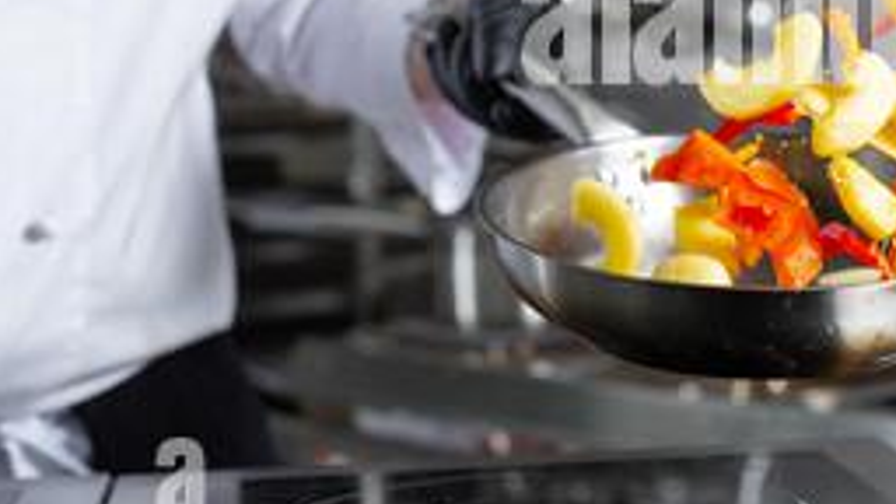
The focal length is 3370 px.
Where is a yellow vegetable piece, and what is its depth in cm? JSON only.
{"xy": [768, 71], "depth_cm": 166.4}
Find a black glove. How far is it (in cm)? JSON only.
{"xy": [488, 57], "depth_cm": 193.0}
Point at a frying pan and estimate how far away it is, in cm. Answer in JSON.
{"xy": [715, 309], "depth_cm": 161.1}
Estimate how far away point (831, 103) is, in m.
1.633
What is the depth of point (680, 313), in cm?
162.2
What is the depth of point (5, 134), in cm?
209.7
